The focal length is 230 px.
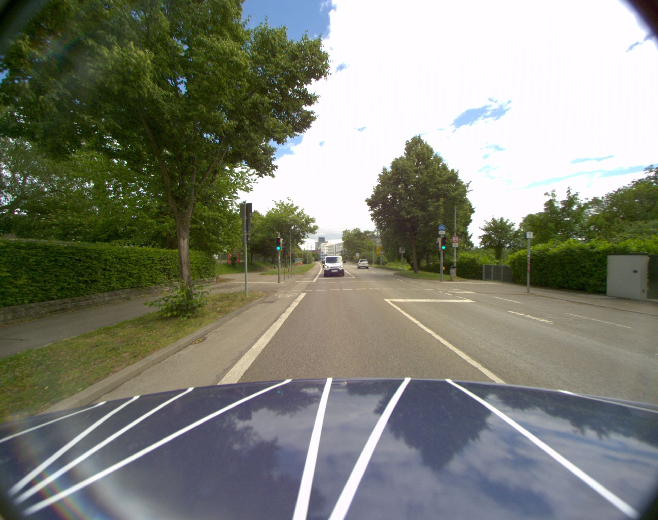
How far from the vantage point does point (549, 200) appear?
3361 centimetres

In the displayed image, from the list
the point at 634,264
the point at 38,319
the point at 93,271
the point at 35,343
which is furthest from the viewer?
the point at 634,264

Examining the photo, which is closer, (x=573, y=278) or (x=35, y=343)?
(x=35, y=343)

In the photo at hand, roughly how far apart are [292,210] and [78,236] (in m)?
24.0

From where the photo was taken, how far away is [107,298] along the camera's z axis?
7848mm

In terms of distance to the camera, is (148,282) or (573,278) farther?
(573,278)

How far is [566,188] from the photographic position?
3189 cm

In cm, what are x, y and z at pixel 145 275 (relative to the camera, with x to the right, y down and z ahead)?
(-758, 55, 949)

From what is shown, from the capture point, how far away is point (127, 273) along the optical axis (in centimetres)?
864

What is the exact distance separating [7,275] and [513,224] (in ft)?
198

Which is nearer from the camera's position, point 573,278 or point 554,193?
point 573,278

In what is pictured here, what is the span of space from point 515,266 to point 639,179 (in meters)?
51.7

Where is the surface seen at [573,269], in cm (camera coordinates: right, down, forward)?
(1189, 32, 1130)

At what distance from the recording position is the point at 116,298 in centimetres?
812

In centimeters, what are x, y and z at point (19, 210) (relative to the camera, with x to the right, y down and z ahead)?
(-1771, -294, 1315)

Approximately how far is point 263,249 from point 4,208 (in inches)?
1142

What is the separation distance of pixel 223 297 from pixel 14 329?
5.24 meters

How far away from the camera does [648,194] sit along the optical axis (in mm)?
36016

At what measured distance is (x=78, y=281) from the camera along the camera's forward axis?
7.03 meters

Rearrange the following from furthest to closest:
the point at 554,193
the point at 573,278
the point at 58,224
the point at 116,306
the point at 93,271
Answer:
the point at 554,193 > the point at 58,224 > the point at 573,278 > the point at 116,306 > the point at 93,271

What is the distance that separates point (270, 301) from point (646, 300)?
14606mm

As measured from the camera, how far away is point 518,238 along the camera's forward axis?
5231 cm

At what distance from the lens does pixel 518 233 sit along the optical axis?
46009 mm
